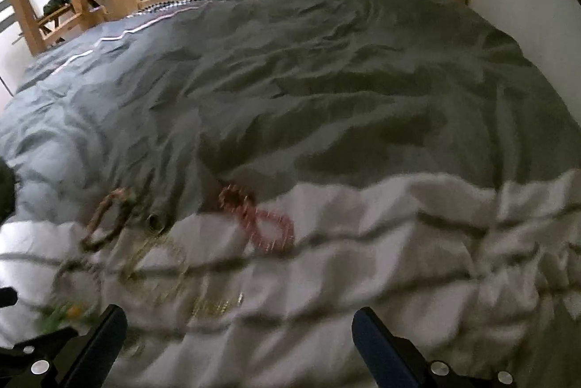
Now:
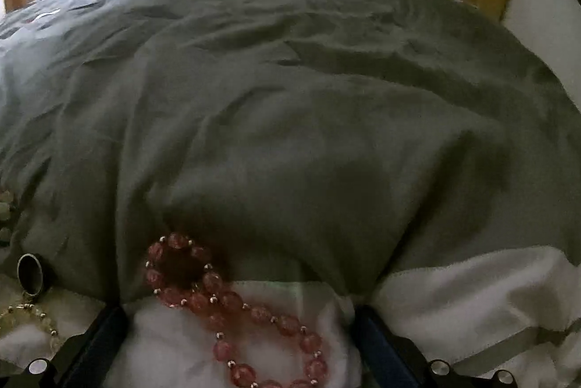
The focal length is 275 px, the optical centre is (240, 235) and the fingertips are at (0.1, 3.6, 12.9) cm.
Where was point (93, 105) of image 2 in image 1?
[170, 135]
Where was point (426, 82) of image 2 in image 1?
[366, 84]
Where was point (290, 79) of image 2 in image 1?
[279, 106]
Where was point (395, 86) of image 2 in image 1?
[342, 95]
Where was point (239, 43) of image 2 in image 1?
[246, 82]
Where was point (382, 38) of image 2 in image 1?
[338, 55]
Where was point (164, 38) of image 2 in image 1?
[197, 83]
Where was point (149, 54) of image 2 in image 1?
[193, 98]
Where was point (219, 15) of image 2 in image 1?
[227, 60]
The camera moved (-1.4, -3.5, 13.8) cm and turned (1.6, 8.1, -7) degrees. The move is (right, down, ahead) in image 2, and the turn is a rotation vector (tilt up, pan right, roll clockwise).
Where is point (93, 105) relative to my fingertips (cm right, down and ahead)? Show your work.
Same point in image 1: (170, 135)
Lens distortion: too large to triangulate
Estimated depth ~ 13.6 cm
Right of the camera ~ -8.9 cm
Down from the camera ~ -7.9 cm
Offset = (right, down, depth) - fingertips = (-8.9, -7.9, 13.6) - (0.1, 3.6, 12.9) = (-9.0, -11.5, 0.7) cm
Is that point where the fingertips would close? no
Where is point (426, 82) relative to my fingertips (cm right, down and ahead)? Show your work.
Same point in image 1: (366, 84)
Lens distortion: too large to triangulate
Estimated depth ~ 15.0 cm
Right of the camera ~ 14.2 cm
Down from the camera ~ -11.8 cm
Offset = (right, down, depth) - fingertips = (14.2, -11.8, 15.0) - (0.1, 3.6, 12.9) = (14.1, -15.4, 2.1) cm
Is that point where the fingertips would close? no
